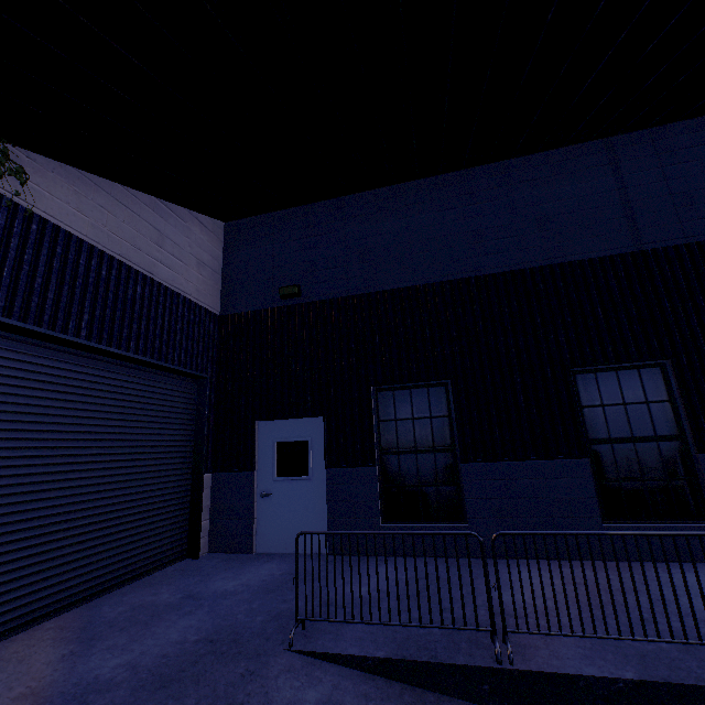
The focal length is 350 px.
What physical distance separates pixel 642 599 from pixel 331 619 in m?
3.61

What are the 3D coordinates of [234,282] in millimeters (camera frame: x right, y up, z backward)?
(-2816, 1663, -8383)

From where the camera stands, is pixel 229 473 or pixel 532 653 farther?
pixel 229 473

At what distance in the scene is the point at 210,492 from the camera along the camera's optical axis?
725 cm

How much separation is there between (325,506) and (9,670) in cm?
433

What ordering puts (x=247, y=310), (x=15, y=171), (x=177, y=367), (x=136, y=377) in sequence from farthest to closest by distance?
(x=247, y=310)
(x=177, y=367)
(x=136, y=377)
(x=15, y=171)

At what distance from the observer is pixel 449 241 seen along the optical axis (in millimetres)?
7254

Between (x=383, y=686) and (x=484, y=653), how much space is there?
0.95 metres

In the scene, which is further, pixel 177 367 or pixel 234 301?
pixel 234 301

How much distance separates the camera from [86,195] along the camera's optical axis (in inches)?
208

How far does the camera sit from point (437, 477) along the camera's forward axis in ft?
20.9

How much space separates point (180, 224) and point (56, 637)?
672cm

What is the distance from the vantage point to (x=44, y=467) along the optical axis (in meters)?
4.50

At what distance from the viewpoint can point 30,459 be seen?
436cm

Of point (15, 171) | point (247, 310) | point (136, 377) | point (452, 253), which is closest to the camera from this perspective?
point (15, 171)

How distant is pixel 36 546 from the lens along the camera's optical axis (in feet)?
14.2

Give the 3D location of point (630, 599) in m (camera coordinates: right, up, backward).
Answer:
(3.22, -2.87, -4.09)

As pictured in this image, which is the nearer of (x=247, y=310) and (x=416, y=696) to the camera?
(x=416, y=696)

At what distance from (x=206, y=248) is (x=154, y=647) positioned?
7.12 meters

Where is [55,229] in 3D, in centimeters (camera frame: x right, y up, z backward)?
(-403, 167, -479)

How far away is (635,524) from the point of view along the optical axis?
5.41 meters

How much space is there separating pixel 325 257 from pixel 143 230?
139 inches

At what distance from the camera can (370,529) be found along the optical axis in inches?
249
